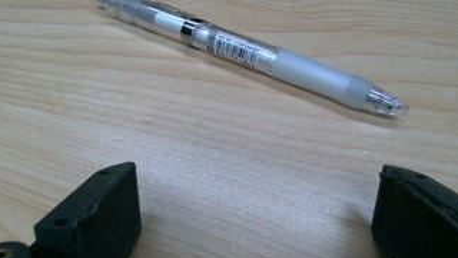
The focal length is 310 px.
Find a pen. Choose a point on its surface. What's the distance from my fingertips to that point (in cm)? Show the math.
Where the fingertips would meet: at (255, 189), depth ≈ 11.2 cm
Pen: at (251, 50), depth ≈ 12.6 cm
Forward = object depth - fingertip depth = 12.6 - 11.2 = 1.4 cm
Right of the fingertips ≈ -0.1 cm
Down from the fingertips ≈ -5.6 cm
Distance = √(forward² + right² + down²) = √(1.4² + (-0.1)² + (-5.6)²) = 5.8 cm
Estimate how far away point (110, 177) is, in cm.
7.8
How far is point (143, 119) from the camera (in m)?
0.122
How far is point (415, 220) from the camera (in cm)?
7.3
